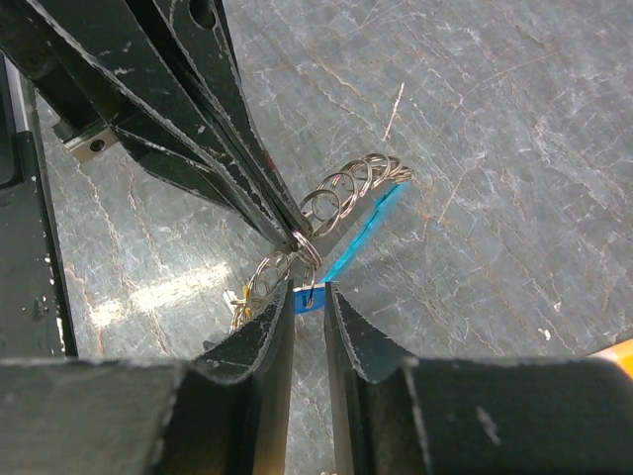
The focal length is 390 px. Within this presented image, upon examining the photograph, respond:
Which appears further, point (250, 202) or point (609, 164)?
point (609, 164)

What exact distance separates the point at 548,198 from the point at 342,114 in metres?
0.197

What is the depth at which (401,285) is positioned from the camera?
311 millimetres

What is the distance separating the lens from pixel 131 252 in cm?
31.3

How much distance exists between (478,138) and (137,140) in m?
0.305

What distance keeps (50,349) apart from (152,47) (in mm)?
274

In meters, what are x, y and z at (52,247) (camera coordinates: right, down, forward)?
(-0.213, 0.008, 0.311)

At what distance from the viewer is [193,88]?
0.121m

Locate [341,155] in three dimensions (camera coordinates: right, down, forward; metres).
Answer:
(0.024, -0.073, 0.343)

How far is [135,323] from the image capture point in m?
0.297

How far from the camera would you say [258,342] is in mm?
89

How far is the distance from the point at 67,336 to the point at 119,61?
0.262 meters

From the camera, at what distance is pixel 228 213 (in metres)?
0.324

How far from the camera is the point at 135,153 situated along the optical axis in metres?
0.158

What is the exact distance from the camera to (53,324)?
0.965 ft

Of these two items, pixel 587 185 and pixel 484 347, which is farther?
pixel 587 185

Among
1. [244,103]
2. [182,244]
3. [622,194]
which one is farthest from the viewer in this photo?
[622,194]
